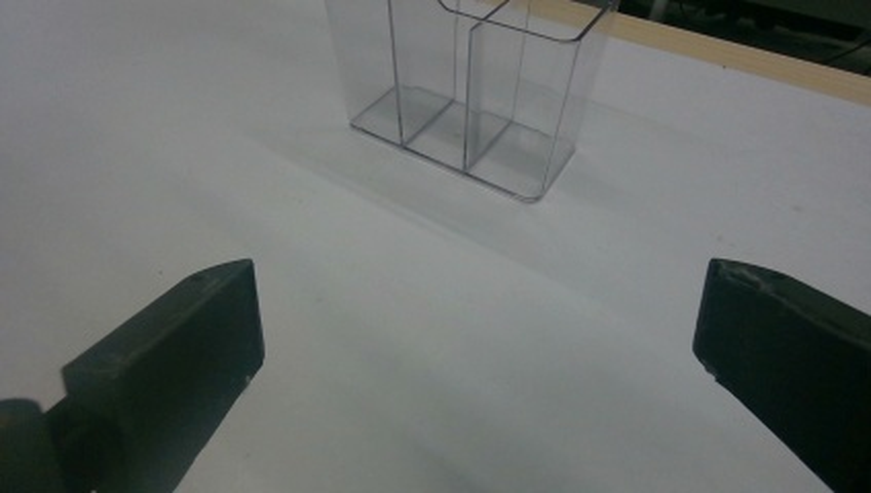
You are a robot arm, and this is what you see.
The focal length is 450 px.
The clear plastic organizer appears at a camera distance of 19.6 cm.
